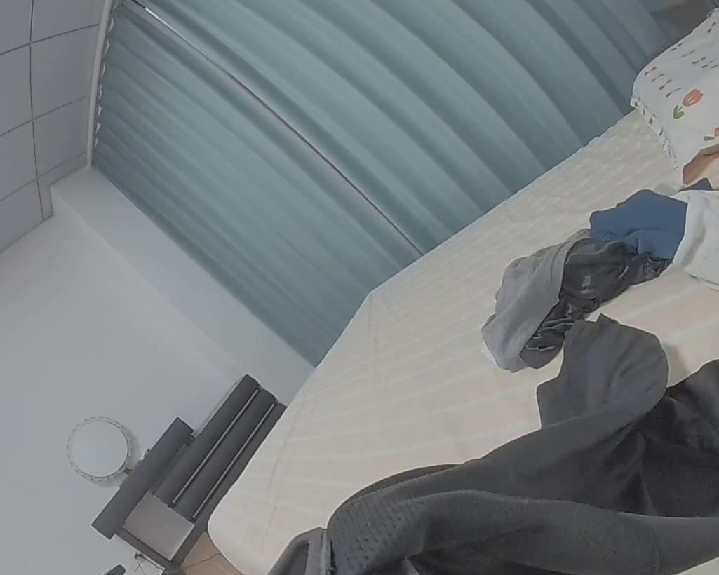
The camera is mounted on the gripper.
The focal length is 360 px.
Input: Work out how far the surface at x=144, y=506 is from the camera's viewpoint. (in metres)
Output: approximately 2.180 metres
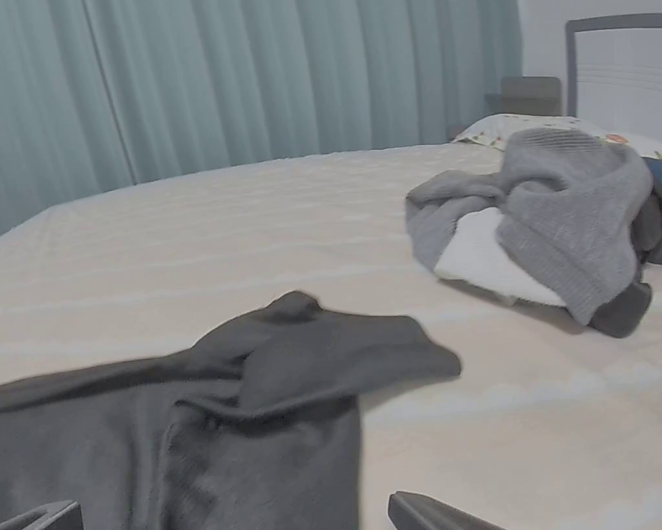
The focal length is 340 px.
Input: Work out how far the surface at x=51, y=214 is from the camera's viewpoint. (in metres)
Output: approximately 0.843 metres
